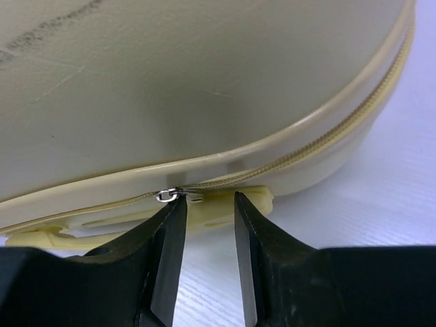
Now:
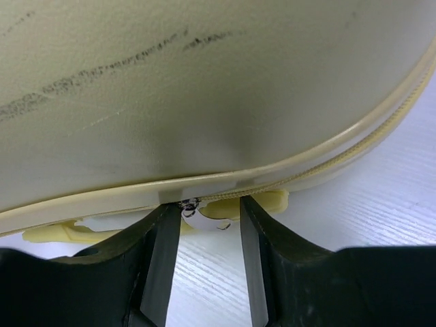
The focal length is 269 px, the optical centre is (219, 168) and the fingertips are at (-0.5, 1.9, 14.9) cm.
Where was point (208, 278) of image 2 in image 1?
[197, 288]
